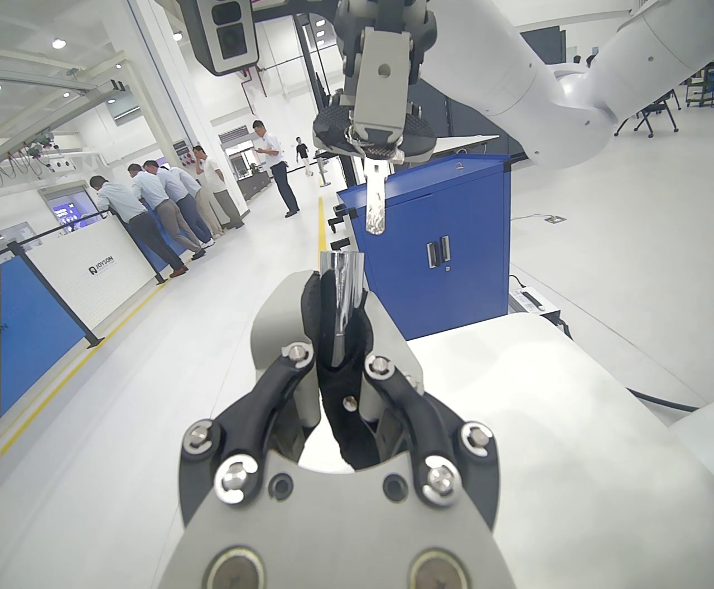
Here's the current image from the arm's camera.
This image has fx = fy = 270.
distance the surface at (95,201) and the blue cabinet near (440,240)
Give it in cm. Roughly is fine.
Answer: 655 centimeters
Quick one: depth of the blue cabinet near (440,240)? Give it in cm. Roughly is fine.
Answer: 107 centimeters
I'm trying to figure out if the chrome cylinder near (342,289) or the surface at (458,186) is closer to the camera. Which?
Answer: The chrome cylinder near (342,289)
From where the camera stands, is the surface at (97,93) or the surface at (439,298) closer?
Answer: The surface at (439,298)
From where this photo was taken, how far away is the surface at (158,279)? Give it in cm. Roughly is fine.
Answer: 380 centimeters
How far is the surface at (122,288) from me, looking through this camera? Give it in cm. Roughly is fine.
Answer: 320 centimeters
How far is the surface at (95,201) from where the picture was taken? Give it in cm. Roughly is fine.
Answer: 482 centimeters
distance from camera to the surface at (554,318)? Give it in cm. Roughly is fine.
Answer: 130 centimeters
